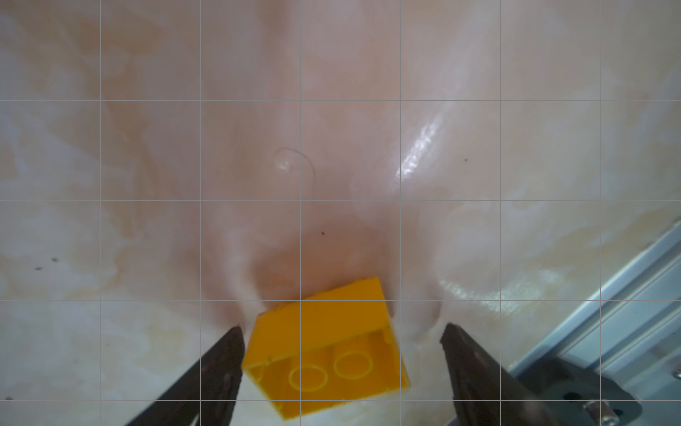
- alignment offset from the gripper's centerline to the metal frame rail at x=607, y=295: 11.7 cm right, then 0.6 cm up
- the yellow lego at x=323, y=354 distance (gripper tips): 1.7 cm
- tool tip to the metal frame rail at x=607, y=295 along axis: 1.4 cm
